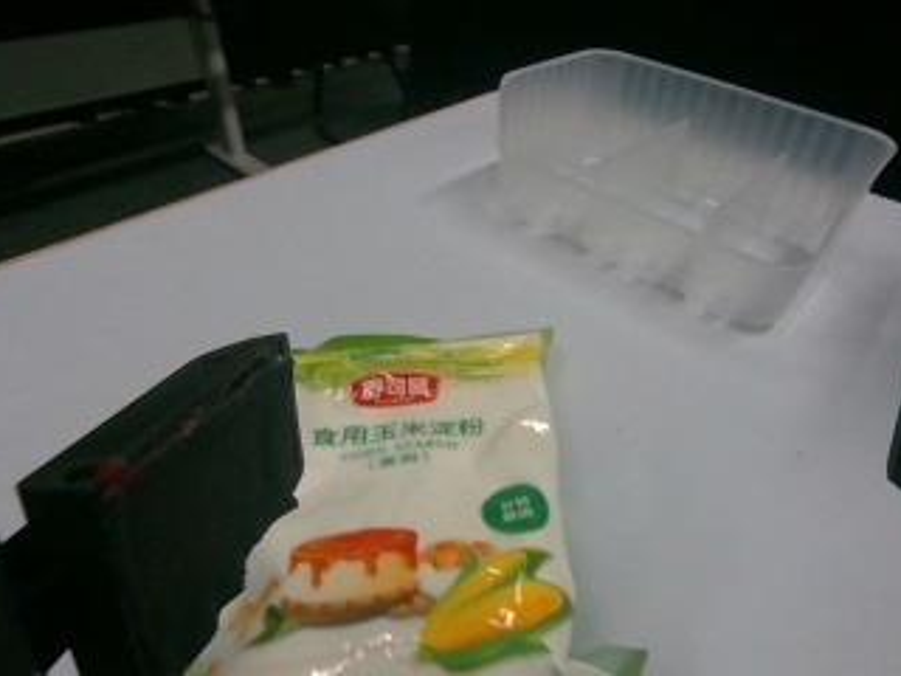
Who is nearer to the camera, the container @ (696, 181) or the snack bag @ (412, 570)?
=> snack bag
Tell me how long the container @ (696, 181) is, end to end. (in centimeters) Just the number.
=> 24.8
